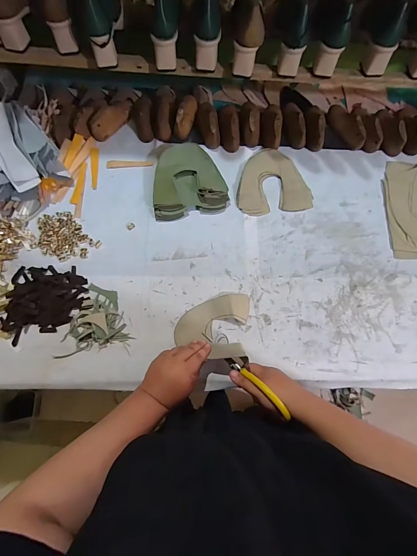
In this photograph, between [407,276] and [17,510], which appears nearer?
[17,510]

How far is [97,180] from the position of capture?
709 millimetres

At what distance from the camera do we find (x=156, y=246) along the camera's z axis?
650mm

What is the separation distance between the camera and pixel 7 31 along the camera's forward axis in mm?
646

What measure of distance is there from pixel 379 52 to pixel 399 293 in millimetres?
529

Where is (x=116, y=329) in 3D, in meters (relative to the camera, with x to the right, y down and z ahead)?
(-0.185, 0.104, 0.585)

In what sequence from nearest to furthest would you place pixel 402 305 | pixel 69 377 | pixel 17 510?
pixel 17 510
pixel 69 377
pixel 402 305

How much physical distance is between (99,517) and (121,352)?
0.35 m

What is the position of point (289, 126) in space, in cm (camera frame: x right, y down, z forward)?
(20.7, -38.7, 74.5)

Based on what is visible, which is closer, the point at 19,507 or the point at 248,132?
the point at 19,507

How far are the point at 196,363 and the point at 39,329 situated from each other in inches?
13.04

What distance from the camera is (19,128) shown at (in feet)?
2.03

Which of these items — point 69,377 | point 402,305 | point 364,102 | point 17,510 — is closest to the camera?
point 17,510

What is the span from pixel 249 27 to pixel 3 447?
163.6cm

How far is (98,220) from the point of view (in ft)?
2.20

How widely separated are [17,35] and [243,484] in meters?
0.94

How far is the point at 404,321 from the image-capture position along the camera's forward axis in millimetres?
606

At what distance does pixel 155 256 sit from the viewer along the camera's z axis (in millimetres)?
643

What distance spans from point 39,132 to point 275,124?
53.8 centimetres

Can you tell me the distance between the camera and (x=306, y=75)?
0.70 metres

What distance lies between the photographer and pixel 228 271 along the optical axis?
639 mm

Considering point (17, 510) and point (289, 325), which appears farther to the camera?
point (289, 325)

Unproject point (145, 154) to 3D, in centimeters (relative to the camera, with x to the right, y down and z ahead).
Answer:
(-15.7, -30.8, 72.8)
